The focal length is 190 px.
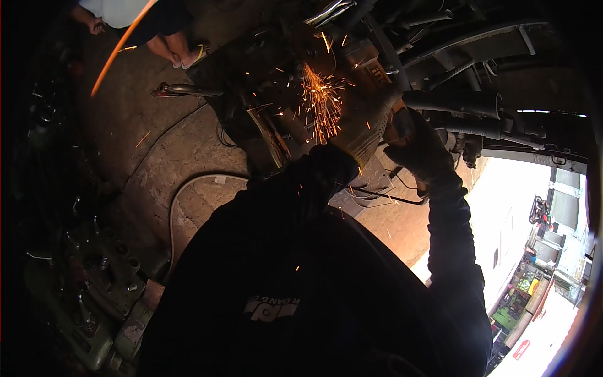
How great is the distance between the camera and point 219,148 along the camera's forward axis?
3.888ft

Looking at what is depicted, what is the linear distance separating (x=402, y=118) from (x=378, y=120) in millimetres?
66

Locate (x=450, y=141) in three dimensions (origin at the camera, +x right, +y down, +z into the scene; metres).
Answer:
(0.486, -0.176, 0.498)

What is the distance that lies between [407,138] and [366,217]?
4.206 ft

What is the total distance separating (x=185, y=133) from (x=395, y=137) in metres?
1.335

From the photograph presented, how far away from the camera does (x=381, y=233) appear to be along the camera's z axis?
1.612 metres

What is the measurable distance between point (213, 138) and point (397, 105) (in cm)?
120.6

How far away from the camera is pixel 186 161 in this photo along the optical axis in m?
1.157

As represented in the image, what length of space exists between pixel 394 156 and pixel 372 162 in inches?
21.43

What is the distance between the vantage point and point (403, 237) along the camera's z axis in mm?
1765

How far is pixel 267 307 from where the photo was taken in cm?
15.5

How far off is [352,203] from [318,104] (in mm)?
584

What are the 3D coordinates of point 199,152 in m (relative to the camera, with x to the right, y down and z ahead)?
(-0.727, -0.286, 1.160)

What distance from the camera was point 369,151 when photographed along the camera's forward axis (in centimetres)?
25.3

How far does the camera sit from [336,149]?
25.2 cm

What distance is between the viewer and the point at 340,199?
2.692 feet

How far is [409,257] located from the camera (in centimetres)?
196.0

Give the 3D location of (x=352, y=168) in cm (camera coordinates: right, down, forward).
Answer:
(6.3, -3.6, 25.6)
